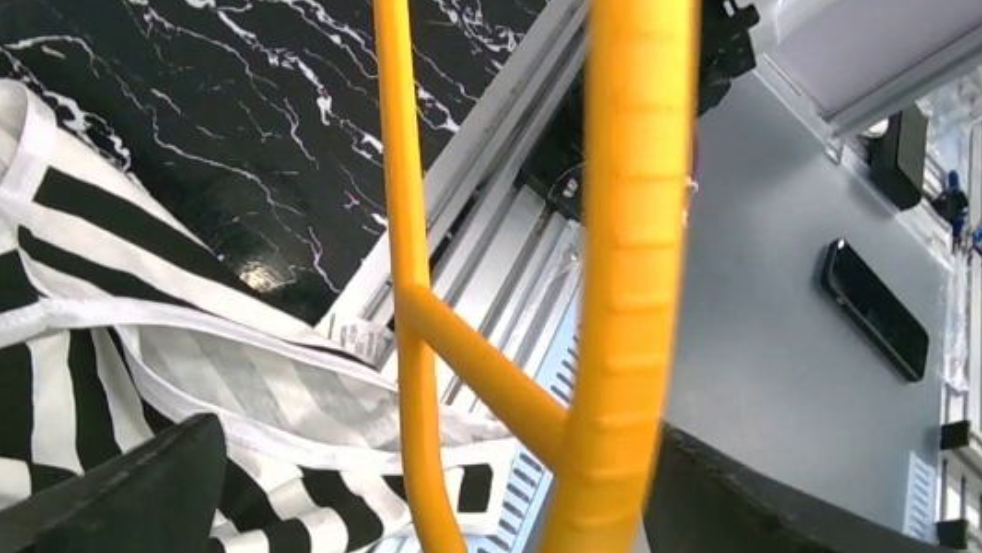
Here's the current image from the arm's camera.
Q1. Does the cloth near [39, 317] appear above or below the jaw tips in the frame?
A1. Above

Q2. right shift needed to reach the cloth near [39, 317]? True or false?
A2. False

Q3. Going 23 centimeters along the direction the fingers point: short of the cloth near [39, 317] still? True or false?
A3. False

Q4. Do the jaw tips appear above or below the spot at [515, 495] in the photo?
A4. Above

